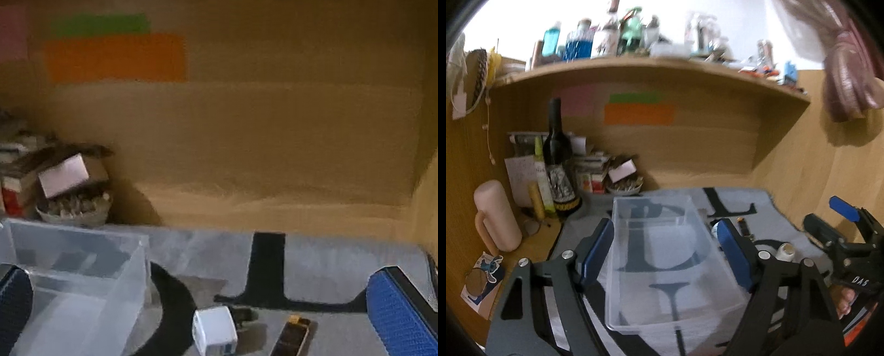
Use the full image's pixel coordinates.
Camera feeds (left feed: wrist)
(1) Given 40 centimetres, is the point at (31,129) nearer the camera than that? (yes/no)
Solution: no
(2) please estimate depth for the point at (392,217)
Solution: ~53.9 centimetres
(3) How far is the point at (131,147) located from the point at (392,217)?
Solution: ~38.7 centimetres
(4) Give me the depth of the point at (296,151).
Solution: ~53.0 centimetres
